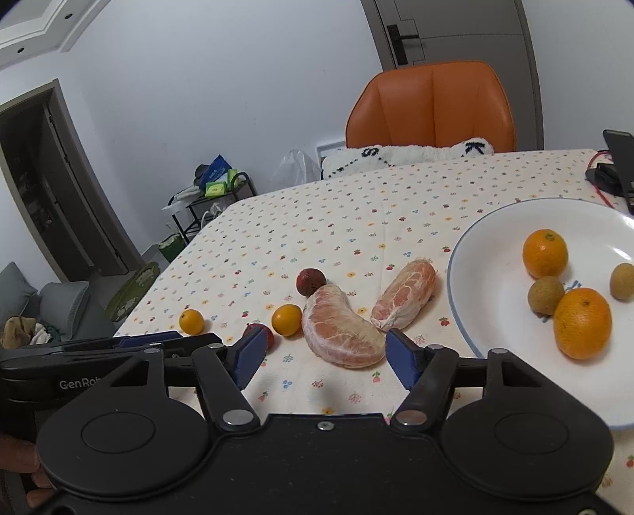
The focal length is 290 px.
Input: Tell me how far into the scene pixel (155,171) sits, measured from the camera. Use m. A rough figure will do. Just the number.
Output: 2.04
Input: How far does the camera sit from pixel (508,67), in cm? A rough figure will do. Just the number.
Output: 113
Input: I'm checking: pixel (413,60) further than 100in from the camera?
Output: No.
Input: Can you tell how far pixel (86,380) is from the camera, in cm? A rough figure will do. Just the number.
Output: 9
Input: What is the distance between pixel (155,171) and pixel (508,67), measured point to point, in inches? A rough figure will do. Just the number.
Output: 101
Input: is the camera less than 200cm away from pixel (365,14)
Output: Yes.
